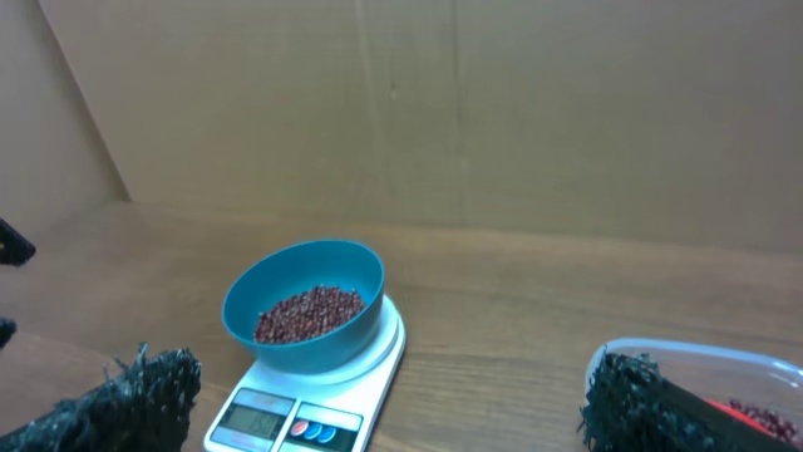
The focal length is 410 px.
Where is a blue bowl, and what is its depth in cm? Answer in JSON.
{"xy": [330, 263], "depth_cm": 50.2}
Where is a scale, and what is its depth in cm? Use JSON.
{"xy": [289, 412], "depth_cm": 38.6}
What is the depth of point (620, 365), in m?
0.088
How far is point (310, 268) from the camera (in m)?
0.498
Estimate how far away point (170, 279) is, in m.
0.652
